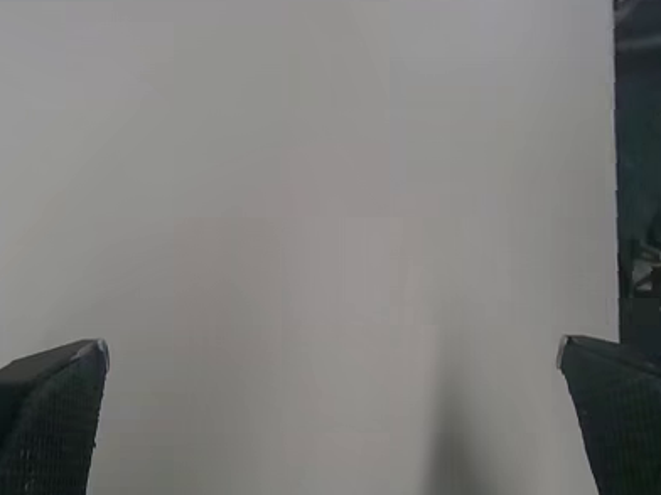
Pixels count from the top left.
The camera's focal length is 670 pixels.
distance from camera to pixel x=317, y=394: 129 mm.
camera depth of pixel x=48, y=490: 71 mm.
pixel x=597, y=39 distance to camera: 260 mm.
depth reading for pixel x=393, y=366: 138 mm.
farther from camera (pixel x=435, y=386 vs pixel x=579, y=122): Pixel x=579, y=122.
